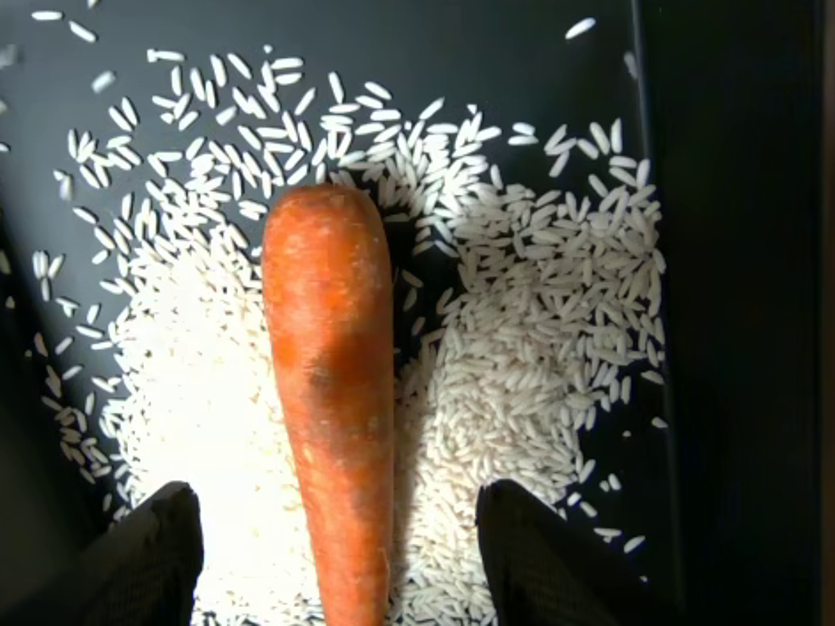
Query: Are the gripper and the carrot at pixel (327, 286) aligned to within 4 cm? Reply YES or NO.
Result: YES
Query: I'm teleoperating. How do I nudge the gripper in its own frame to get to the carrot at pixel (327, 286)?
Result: left: 0.1 cm, then up: 2.4 cm, then forward: 3.7 cm
